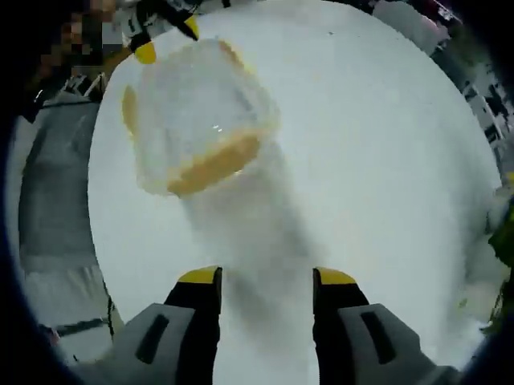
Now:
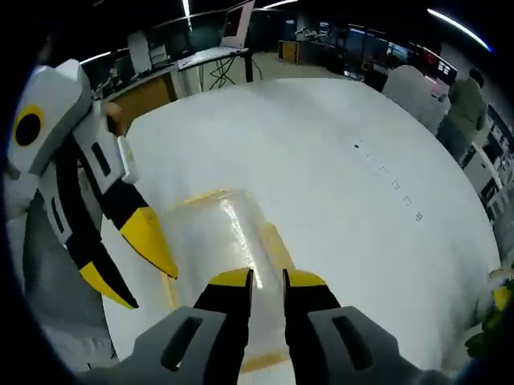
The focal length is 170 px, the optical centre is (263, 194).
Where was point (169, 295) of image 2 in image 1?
[140, 163]
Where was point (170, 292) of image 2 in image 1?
[141, 160]
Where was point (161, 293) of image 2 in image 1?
[134, 165]
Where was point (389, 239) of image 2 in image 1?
[368, 91]
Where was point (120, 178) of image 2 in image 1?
moved
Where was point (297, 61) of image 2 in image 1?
out of view
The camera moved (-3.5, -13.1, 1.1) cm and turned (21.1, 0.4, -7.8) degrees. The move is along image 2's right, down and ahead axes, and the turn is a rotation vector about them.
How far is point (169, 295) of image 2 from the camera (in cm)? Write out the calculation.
Match in image 1: (140, 163)
Lens distortion: too large to triangulate
Depth ≈ 17.3 cm
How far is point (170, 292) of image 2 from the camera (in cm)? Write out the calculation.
Match in image 1: (141, 160)
Lens distortion: too large to triangulate
Depth ≈ 17.6 cm
